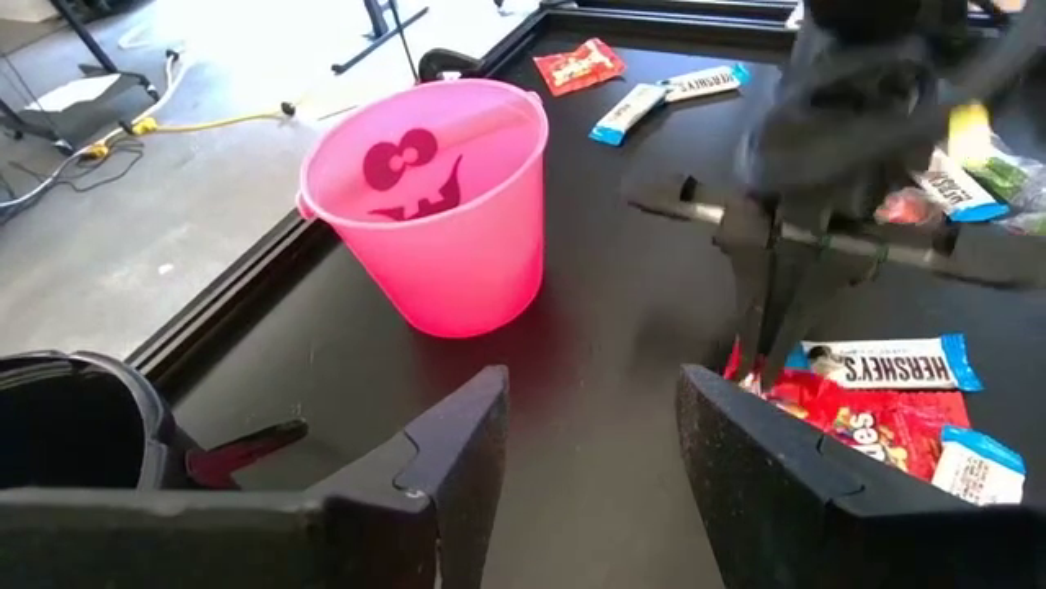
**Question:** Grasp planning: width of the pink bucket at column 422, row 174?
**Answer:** Looks like 13.6 centimeters.

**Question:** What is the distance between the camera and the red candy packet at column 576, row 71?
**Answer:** Around 55.4 centimeters.

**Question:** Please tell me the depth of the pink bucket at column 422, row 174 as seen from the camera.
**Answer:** 38.9 centimeters or so.

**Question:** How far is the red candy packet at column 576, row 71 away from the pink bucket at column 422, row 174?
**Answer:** Roughly 25.6 centimeters.

